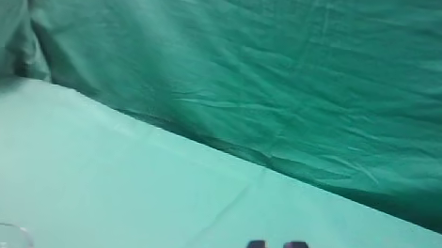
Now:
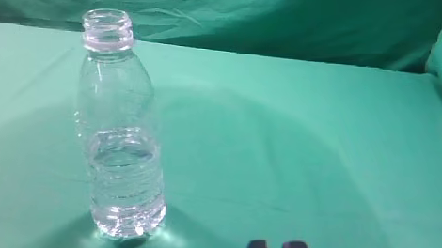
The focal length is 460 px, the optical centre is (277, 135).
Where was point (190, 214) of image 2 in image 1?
out of view
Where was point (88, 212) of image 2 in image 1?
out of view
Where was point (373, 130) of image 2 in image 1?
out of view
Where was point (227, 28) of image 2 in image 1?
[406, 193]
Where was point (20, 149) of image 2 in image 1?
out of view
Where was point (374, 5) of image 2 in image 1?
out of view
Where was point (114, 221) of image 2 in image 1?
out of view
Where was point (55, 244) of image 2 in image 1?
out of view
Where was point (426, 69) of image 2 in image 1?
out of view
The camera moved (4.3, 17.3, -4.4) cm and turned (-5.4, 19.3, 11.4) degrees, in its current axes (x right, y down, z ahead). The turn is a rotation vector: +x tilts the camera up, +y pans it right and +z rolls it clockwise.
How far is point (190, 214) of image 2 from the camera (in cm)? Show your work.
In image 1: out of view, so can't triangulate
Estimated depth ≈ 40.8 cm
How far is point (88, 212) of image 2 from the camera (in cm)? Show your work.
In image 1: out of view, so can't triangulate
Estimated depth ≈ 40.3 cm
